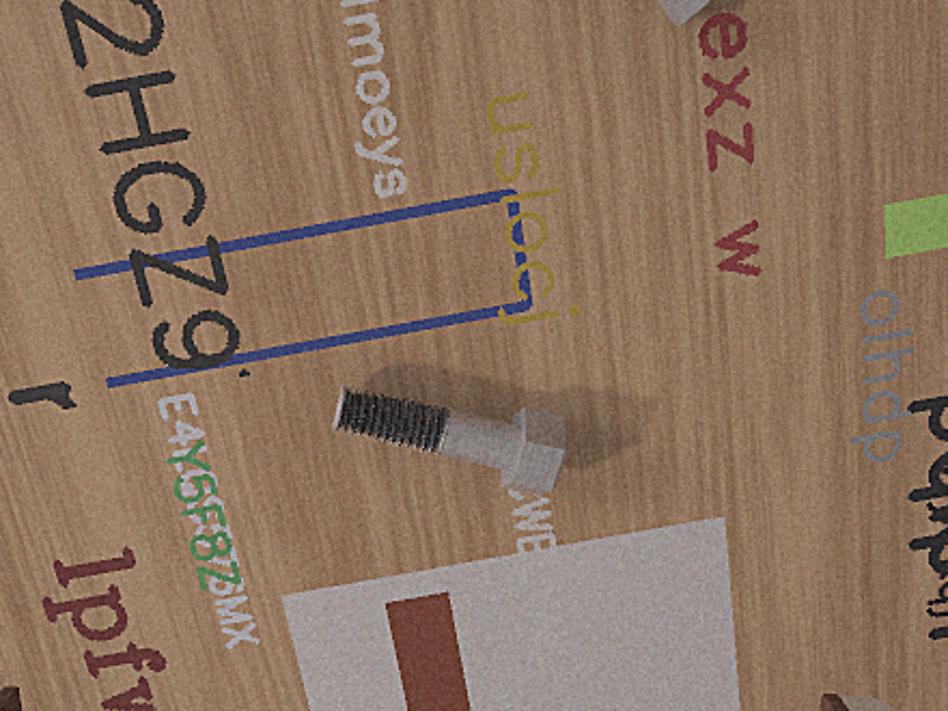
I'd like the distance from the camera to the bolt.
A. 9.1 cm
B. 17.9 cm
B. 17.9 cm
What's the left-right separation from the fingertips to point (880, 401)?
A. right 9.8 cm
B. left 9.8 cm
A. right 9.8 cm
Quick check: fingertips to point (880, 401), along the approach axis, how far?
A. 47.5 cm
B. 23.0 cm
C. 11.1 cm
C. 11.1 cm
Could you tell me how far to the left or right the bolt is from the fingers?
Right 0.9 cm
